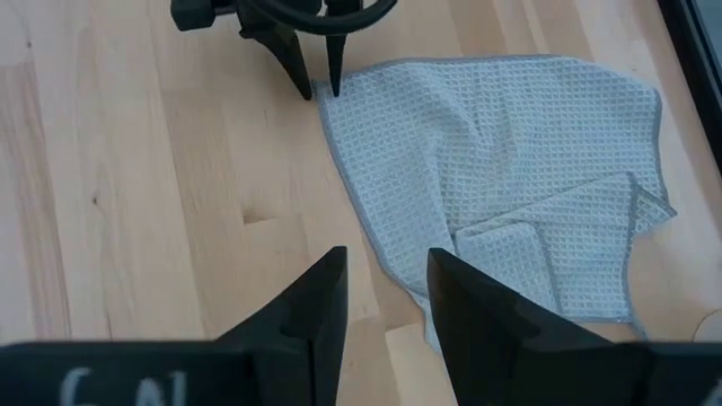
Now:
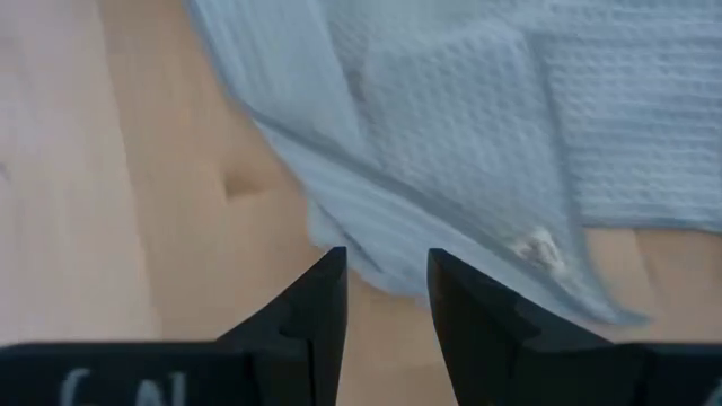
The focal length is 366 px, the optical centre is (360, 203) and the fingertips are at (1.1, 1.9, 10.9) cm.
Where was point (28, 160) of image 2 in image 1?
[111, 193]
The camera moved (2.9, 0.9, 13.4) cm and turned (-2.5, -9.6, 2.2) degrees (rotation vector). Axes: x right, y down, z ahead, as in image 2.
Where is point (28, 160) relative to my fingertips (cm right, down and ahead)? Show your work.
In image 1: (111, 193)
Lens distortion: small
Corrected for the turn = (111, 193) rotated by (2.5, 9.6, -2.2) degrees = (191, 186)
Disparity in x = 191 - 28 = 163 px
Pixels from centre = 191 - 360 = -169 px
Depth = (focal length * move right - pixels from centre * move ahead) / disparity = (366 * 2.9 - (-169) * 13.4) / 163 = (1061.4 - (-2264.6)) / 163 = 3326 / 163 = 20.4 cm
Right of the camera ~ -18.7 cm
Down from the camera ~ -2.4 cm
Offset = (right, down, depth) - fingertips = (-18.7, -2.4, 20.4) - (1.1, 1.9, 10.9) = (-19.8, -4.3, 9.5) cm
Would the fingertips close on that exact spot? no
